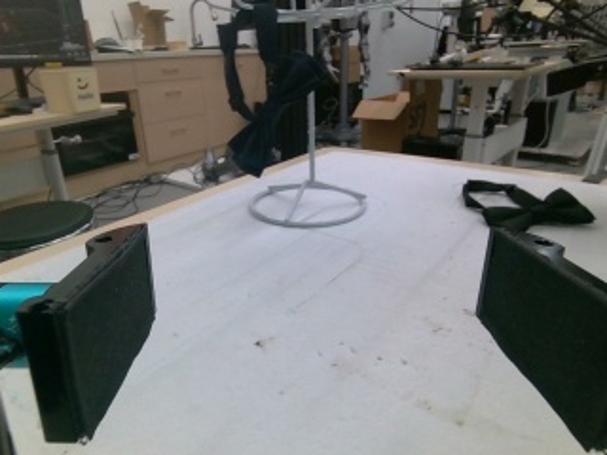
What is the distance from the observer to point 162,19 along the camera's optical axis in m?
2.782

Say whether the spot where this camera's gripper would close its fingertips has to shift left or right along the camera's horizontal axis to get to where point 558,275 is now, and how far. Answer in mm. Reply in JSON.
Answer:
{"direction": "right", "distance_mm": 44}

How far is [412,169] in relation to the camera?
62.7 centimetres

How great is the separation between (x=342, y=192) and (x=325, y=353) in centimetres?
30.5

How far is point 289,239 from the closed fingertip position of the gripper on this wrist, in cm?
29.1

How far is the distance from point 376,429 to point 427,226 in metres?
0.263

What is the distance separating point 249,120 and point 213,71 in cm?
294.2

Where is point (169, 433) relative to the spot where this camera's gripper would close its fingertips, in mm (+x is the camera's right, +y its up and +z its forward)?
(-68, -94, 84)

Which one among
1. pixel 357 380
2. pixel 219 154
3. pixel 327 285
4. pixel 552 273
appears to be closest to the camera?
pixel 552 273

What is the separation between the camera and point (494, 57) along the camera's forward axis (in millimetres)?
2109

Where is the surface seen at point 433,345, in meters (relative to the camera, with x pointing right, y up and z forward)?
(0.079, -0.073, 0.259)

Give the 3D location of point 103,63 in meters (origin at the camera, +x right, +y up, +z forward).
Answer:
(-1.212, 0.993, 2.400)

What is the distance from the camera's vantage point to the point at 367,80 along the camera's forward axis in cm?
376.6

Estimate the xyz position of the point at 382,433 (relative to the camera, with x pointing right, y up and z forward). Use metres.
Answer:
(0.037, -0.099, 0.200)

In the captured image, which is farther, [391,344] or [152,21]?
[152,21]

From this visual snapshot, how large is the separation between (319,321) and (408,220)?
0.665 ft

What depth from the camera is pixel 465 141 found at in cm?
205.9

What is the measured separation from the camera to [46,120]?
129.9 centimetres

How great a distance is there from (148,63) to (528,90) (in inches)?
94.84

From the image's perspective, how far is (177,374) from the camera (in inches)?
9.25

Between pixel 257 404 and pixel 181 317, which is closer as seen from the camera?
pixel 257 404

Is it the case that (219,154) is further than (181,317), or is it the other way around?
(219,154)

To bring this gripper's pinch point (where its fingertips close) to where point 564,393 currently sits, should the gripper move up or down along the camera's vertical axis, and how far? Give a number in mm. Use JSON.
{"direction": "down", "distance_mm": 22}

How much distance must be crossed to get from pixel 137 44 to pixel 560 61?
2.505 m

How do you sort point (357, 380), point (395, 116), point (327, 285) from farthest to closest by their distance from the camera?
point (395, 116) → point (327, 285) → point (357, 380)

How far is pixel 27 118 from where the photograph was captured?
4.316ft

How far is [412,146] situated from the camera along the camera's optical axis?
2.277 m
